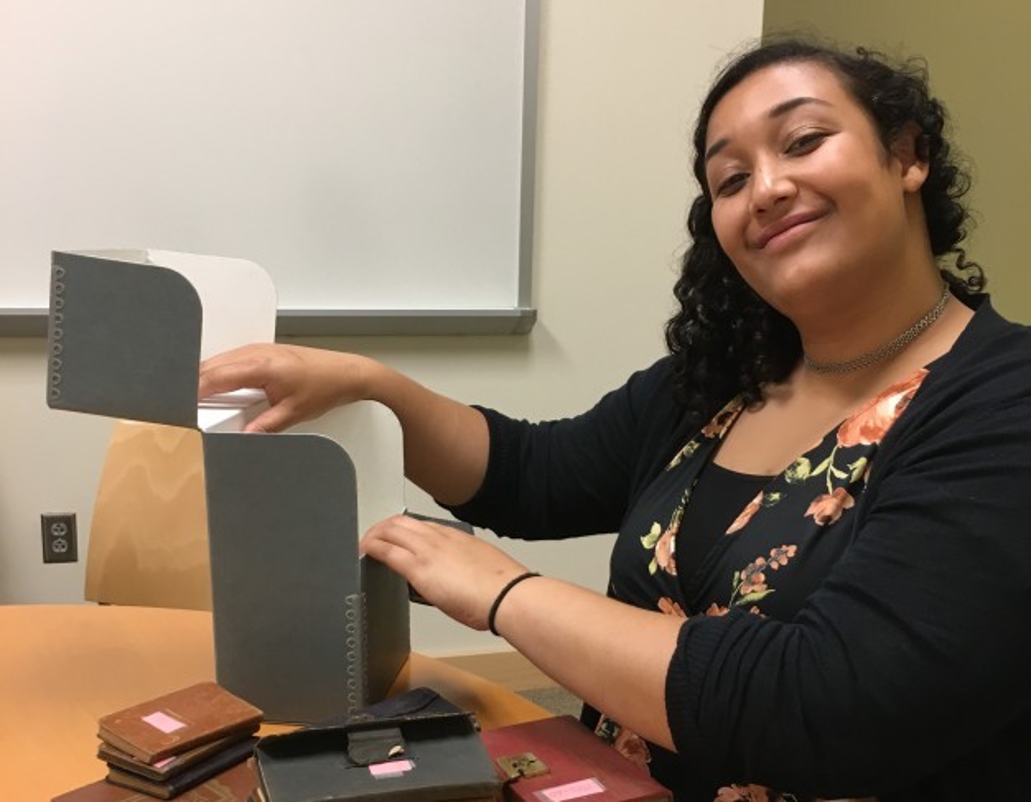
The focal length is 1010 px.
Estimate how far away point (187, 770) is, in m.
0.925
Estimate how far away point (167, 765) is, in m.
0.923
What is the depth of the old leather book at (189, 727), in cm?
96.7
